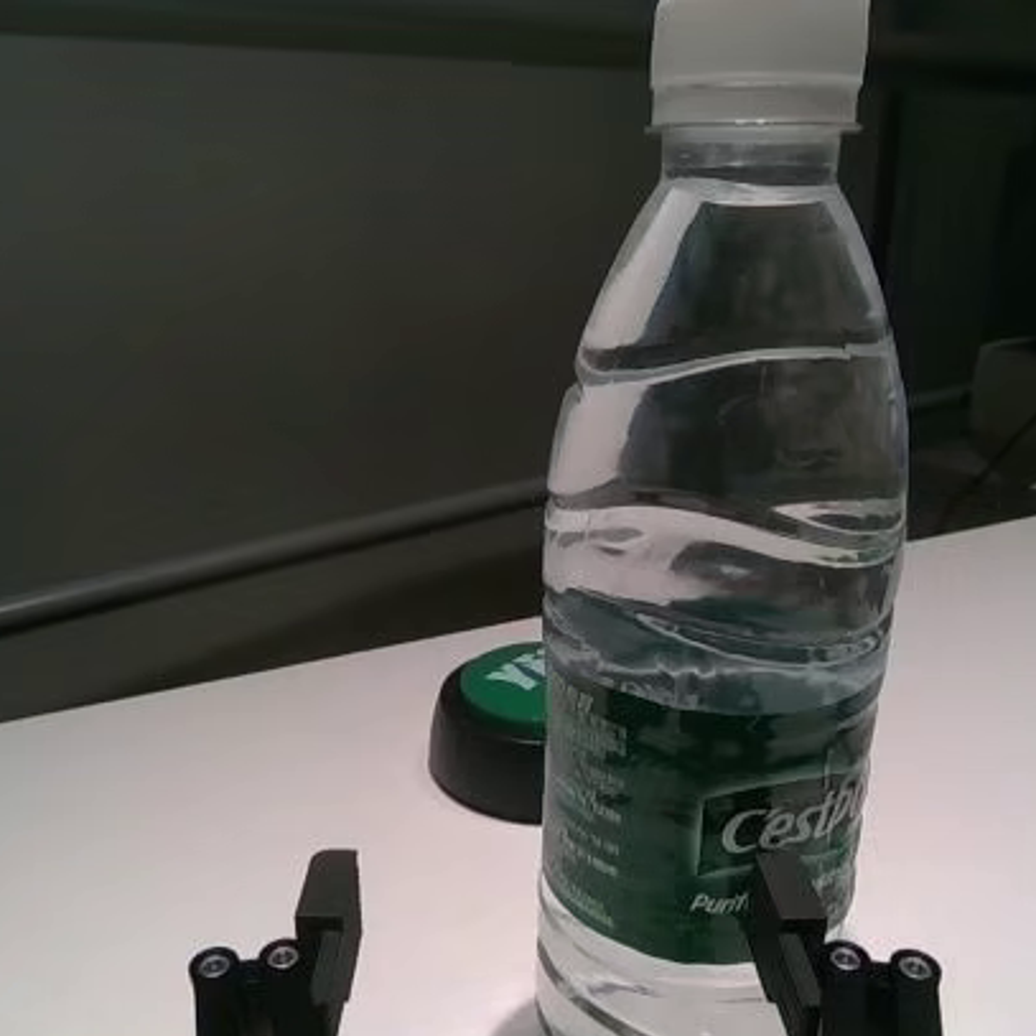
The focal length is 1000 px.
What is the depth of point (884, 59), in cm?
91.8
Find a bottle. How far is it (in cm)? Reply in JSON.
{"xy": [729, 586], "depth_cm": 16.8}
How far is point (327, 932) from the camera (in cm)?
15.0
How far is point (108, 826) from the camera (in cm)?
35.0
